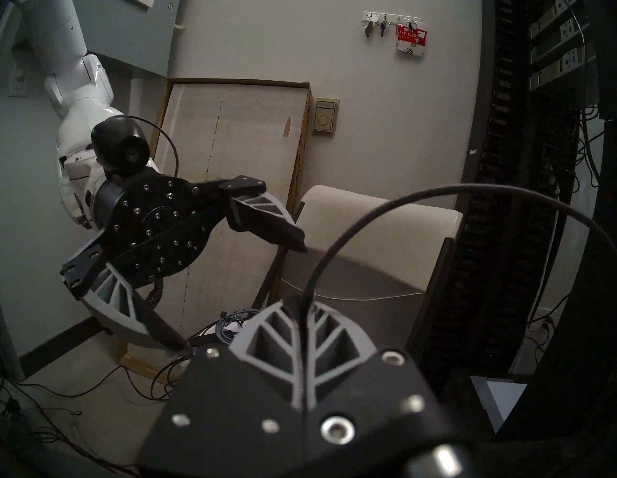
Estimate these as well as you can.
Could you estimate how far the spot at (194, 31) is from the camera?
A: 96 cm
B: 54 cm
A

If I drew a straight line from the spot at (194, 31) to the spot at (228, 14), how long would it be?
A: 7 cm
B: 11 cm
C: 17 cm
C

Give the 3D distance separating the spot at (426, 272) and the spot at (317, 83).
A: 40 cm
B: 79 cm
B

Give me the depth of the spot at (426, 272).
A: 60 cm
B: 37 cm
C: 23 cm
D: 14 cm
A

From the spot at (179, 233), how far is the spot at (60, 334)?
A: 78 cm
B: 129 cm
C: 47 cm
B

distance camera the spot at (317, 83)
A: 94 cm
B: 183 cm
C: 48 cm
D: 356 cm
A

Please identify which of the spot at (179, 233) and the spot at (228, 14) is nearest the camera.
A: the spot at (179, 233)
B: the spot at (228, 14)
A

